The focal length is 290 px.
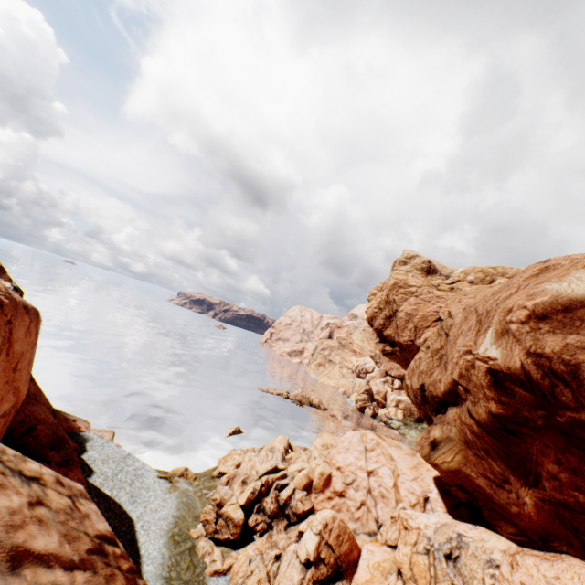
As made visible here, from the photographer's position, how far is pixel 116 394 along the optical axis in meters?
43.2

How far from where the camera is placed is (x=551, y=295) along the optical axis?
42.6 feet

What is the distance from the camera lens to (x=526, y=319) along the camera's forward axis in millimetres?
13406

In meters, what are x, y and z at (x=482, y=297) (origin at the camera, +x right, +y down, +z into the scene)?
(12.04, 0.32, 18.56)

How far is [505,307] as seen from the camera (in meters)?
14.1

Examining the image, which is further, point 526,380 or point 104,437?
point 104,437

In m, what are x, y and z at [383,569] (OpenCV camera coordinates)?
(6.00, 18.30, 19.30)

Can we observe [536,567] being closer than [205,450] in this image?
Yes

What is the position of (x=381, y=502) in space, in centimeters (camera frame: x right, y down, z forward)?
(710, 1671, 2330)

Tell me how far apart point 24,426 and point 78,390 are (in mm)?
23179

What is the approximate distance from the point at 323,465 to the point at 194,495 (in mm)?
12089

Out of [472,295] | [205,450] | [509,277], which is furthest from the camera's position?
[509,277]

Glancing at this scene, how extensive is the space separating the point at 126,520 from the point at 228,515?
711 cm

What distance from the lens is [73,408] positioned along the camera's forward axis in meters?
35.8

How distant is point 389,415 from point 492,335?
73.4 m

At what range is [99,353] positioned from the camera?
58875 mm

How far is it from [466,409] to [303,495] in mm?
16991

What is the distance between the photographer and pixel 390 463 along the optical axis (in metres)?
24.3

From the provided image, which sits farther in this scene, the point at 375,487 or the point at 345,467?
the point at 345,467

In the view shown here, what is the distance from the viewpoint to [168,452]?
3319 cm

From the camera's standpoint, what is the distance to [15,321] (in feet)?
56.3

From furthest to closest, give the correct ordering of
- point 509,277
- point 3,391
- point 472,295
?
point 509,277, point 472,295, point 3,391

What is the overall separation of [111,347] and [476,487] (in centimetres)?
7028
